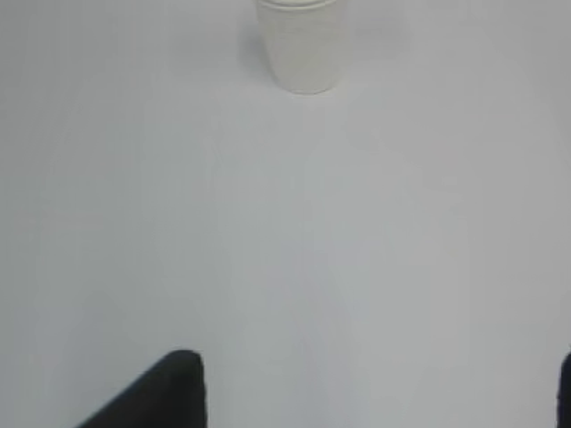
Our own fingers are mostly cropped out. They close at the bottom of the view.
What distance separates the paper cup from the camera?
18.4 inches

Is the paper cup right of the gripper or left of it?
Left

